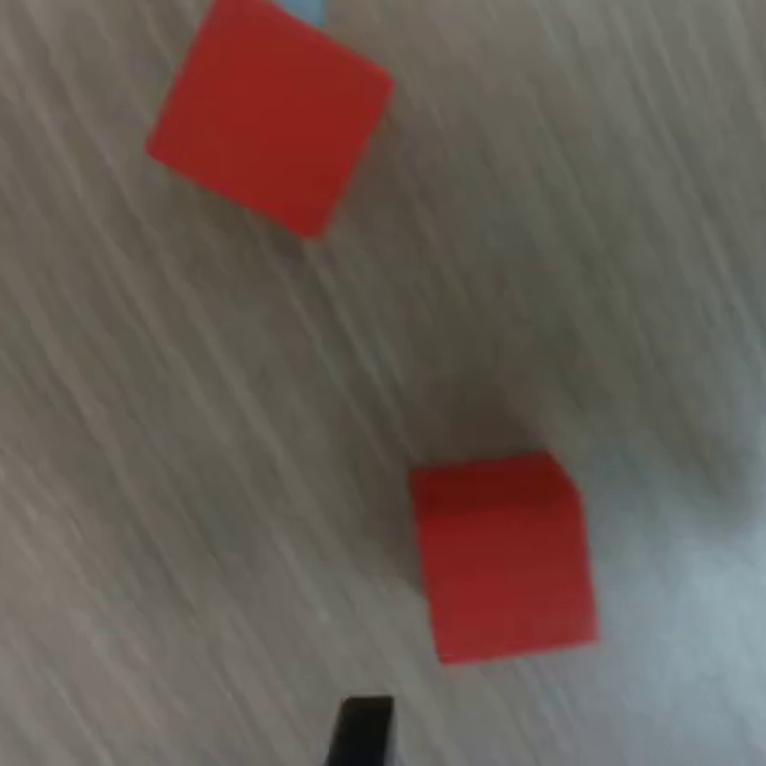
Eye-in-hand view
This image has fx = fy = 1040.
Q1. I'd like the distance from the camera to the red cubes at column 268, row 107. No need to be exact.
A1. Around 6 inches.

